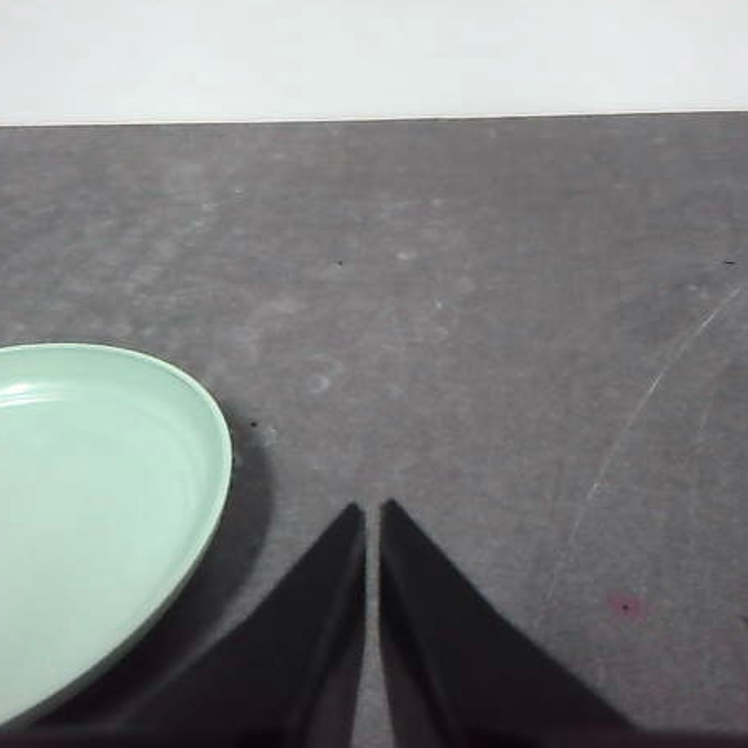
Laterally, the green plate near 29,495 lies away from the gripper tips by 13.8 cm left.
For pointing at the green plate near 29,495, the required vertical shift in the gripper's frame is down.
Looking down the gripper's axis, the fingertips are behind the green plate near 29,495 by 15.8 cm.
